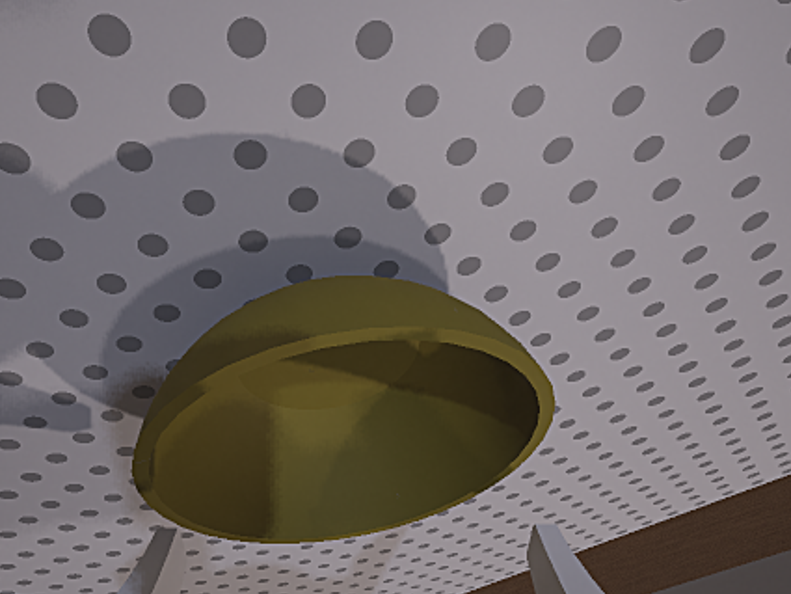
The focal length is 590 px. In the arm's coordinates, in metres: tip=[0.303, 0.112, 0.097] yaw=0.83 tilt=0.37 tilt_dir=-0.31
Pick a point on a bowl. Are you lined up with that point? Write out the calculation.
Bowl: at (339, 414)
Going straight down, the gripper lands at: (334, 431)
Offset right in the picture: about 0.002 m
Offset up in the picture: about 0.004 m
Picture right, in the arm's axes = (cos(yaw), sin(yaw)) = (cos(0.83), sin(0.83)) = (0.675, 0.738)
Picture up, in the arm's axes = (-sin(yaw), cos(yaw)) = (-0.738, 0.675)
Move = offset right * picture right + offset up * picture up = 0.002 * (0.675, 0.738) + 0.004 * (-0.738, 0.675) = (-0.002, 0.004) m
Goal = tip + move = (0.303, 0.112) + (-0.002, 0.004) = (0.301, 0.116) m
Length of the move = sqrt((-0.002)^2 + 0.004^2) = 0.004 m
Lined up (within 0.02 m)? 0.004 < 0.02, so yes
